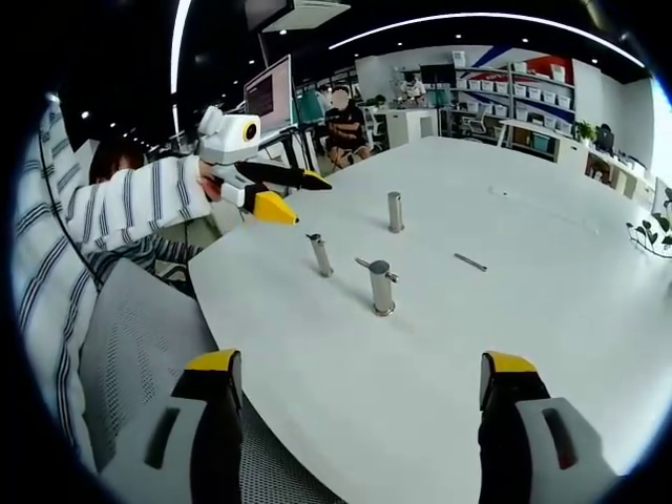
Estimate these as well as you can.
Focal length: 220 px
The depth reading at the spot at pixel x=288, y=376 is 0.201 meters.
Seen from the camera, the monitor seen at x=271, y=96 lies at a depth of 0.562 meters.
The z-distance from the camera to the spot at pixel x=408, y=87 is 3.356 meters.
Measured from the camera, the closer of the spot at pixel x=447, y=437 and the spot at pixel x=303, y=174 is the spot at pixel x=447, y=437.
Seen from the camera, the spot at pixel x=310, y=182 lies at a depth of 0.297 meters.
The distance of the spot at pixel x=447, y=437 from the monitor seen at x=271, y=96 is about 0.881 meters.
